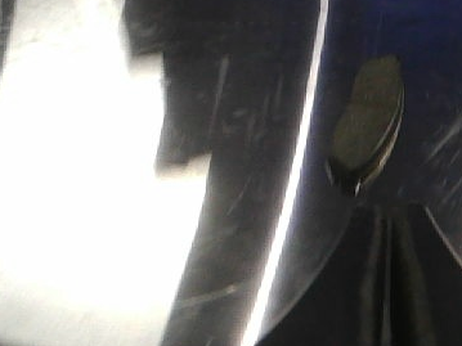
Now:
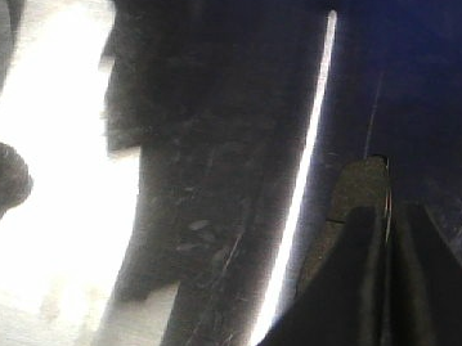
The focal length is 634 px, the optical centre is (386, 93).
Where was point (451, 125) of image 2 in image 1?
[452, 34]
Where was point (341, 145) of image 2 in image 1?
[358, 52]
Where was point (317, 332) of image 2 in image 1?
on the gripper
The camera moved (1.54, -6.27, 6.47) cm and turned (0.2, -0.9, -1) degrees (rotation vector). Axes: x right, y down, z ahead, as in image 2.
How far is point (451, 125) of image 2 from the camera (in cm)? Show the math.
Same point in image 1: (452, 34)
Lens distortion: small
Without the rotation = (452, 34) rotated by (-0.2, 0.9, 1) degrees = (463, 37)
Parallax in y = 37 − 125 = -88 px
Pixels from centre = 37 − 93 = -56 px
Depth = (focal length × move down − pixels from centre × move ahead) / parallax = (634 × (-6.27) − (-56) × 6.47) / (-88) = (-3975.18 − (-362.32)) / (-88) = -3612.86 / (-88) = 41.1 cm
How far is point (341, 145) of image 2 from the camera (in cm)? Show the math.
Same point in image 1: (358, 52)
Lens distortion: small
Without the rotation = (358, 52) rotated by (-0.2, 0.9, 1) degrees = (369, 54)
Parallax in y = 54 − 145 = -91 px
Pixels from centre = 54 − 93 = -39 px
Depth = (focal length × move down − pixels from centre × move ahead) / parallax = (634 × (-6.27) − (-39) × 6.47) / (-91) = (-3975.18 − (-252.33)) / (-91) = -3722.85 / (-91) = 40.9 cm
